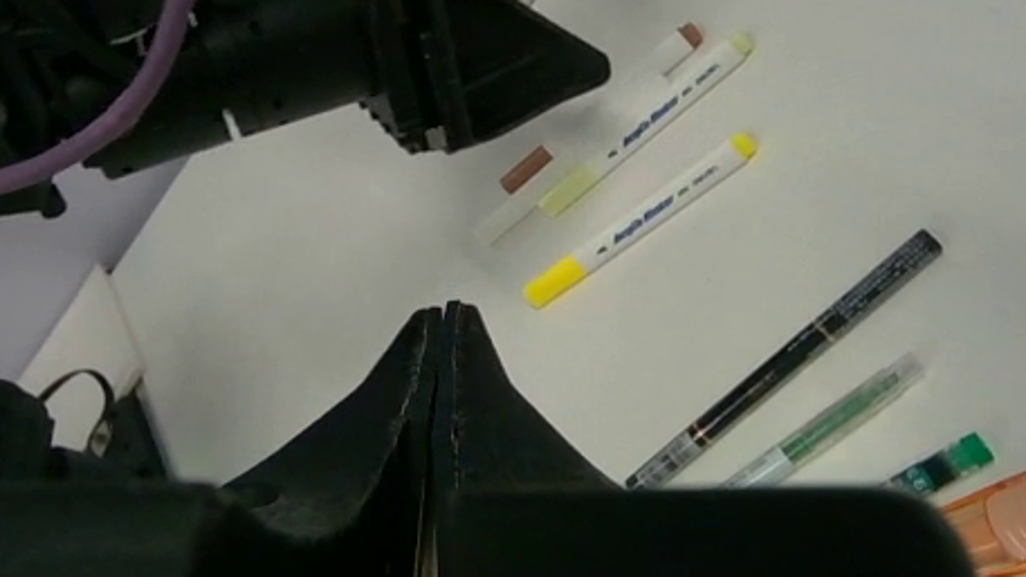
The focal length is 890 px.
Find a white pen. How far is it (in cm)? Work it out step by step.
Pixel: (739, 147)
Opposite edges: (531, 300), (753, 140)
Apparent size = sqrt((753 - 531)^2 + (300 - 140)^2) = 274 px
Real size ≈ 12.1 cm
Distance from the camera = focal length * real size / apparent size = 890 * 12.1 / 274 = 39.3 cm
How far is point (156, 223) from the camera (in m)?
0.749
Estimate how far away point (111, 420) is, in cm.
62.4
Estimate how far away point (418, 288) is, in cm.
47.5
